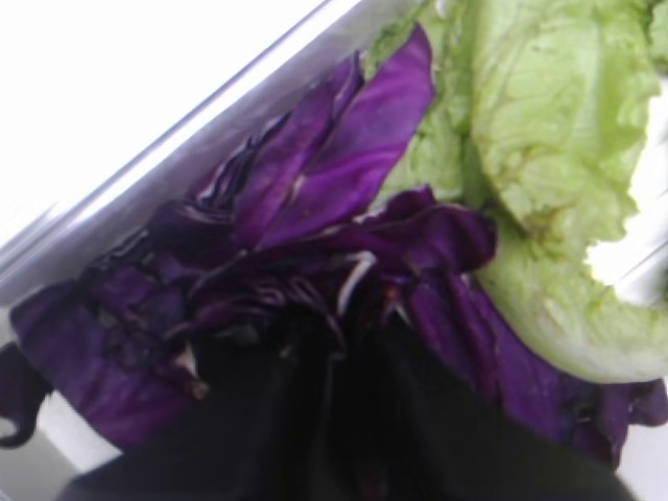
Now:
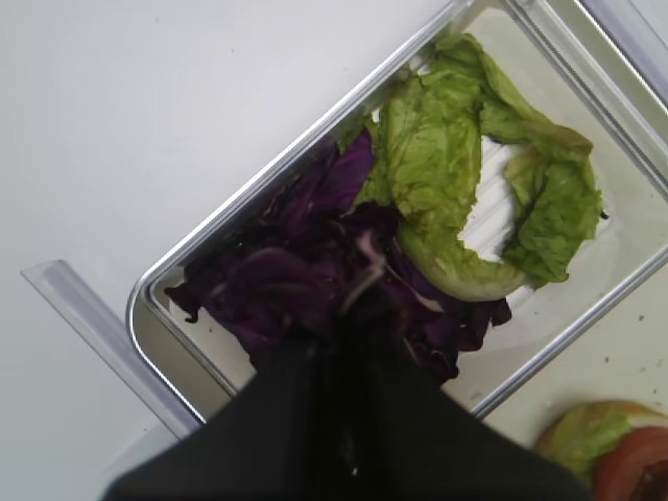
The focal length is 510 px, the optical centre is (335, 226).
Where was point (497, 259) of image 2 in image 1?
[650, 301]
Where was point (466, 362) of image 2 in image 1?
hidden
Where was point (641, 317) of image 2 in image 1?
out of view
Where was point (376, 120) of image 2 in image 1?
[441, 13]
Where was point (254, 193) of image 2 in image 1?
[172, 150]
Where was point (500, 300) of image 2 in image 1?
[655, 381]
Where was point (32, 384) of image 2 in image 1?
out of view
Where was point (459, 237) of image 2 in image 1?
[588, 258]
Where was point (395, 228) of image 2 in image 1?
[472, 238]
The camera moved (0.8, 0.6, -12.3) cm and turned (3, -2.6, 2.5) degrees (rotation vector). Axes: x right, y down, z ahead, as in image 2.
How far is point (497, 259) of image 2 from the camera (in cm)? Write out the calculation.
In image 1: (650, 301)
Lens distortion: small
Without the rotation = (650, 301) rotated by (-3, 2.6, -2.5) degrees = (690, 316)
Disparity in x = 690 − 497 = 193 px
Pixels from centre = 690 − 335 = 355 px
Depth = (focal length × move right − pixels from centre × move ahead) ÷ disparity = (510 × 0.8 − 355 × (-12.3)) ÷ 193 = (408 − (-4366.5)) ÷ 193 = 4774.5 ÷ 193 = 24.7 cm
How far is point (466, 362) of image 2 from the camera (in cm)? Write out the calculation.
In image 1: hidden, so can't triangulate
Estimated depth ≈ 25.9 cm
